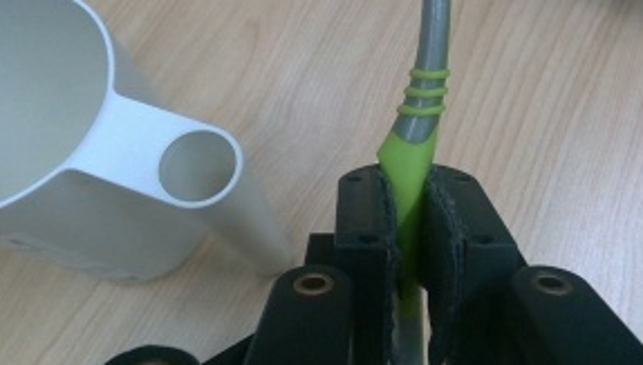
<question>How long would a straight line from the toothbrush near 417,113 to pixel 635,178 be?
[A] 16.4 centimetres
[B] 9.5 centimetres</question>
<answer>[A]</answer>
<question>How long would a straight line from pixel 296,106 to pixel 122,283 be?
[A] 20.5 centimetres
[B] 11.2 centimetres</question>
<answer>[B]</answer>
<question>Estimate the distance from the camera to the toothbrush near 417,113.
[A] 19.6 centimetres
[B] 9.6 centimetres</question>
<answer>[B]</answer>
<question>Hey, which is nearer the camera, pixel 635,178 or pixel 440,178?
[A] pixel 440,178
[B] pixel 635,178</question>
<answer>[A]</answer>
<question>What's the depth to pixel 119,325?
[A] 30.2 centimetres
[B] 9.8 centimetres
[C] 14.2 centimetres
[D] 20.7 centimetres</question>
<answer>[D]</answer>
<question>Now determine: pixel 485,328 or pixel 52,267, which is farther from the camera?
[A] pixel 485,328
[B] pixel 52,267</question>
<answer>[B]</answer>
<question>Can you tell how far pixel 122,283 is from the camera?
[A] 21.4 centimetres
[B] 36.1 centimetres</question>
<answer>[A]</answer>
